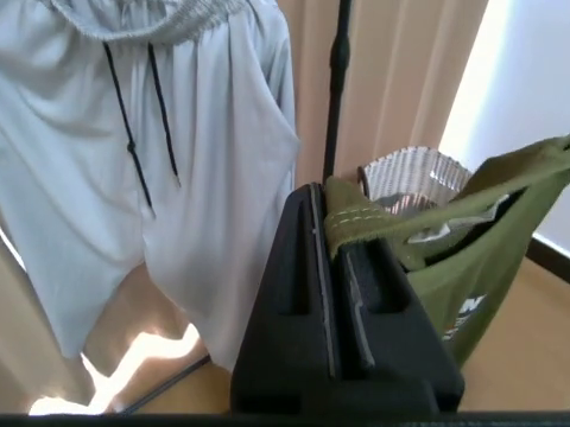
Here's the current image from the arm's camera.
**Question:** point column 164, row 313 further than 53 centimetres from cam
Yes or no?
**Answer:** yes

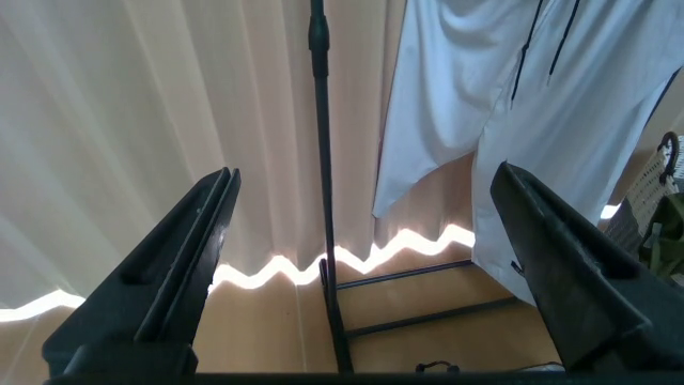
**Question:** point column 428, row 348 further than 200 centimetres from cam
Yes or no?
**Answer:** no

